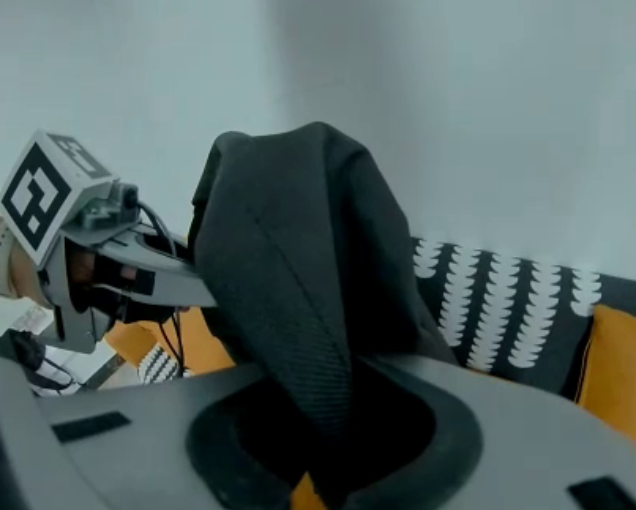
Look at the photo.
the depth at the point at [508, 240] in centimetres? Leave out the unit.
30.0
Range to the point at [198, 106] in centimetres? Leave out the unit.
58.7
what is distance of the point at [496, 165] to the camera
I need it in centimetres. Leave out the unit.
24.8
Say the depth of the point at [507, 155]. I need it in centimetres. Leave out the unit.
23.1
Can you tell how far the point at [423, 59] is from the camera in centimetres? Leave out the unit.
21.9
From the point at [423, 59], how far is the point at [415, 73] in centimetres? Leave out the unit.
2.2
